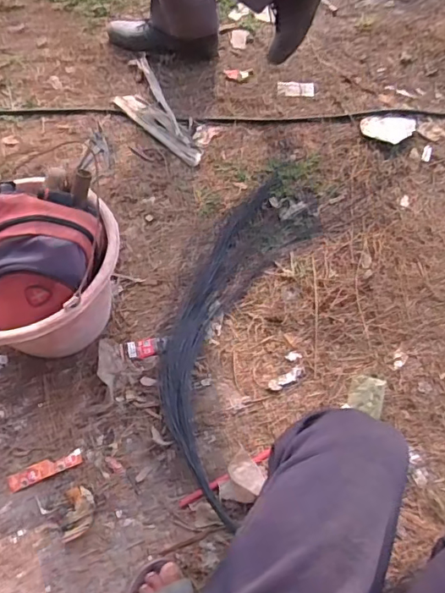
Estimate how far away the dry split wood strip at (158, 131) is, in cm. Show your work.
Endpoints: (116, 96), (199, 164)
Physical span: about 23.9 cm
Span in pixels = sqrt((199 - 116)^2 + (164 - 96)^2) = 107 px
Focal length: about 500 px
Distance = focal length * physical span / span in pixels = 500 * 23.9 / 107 = 111.7 cm
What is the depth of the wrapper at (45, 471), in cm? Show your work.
Endpoints: (8, 485), (82, 454)
Physical span: about 12.6 cm
Span in pixels = sqrt((82 - 8)^2 + (485 - 454)^2) = 80 px
Distance = focal length * physical span / span in pixels = 500 * 12.6 / 80 = 78.8 cm
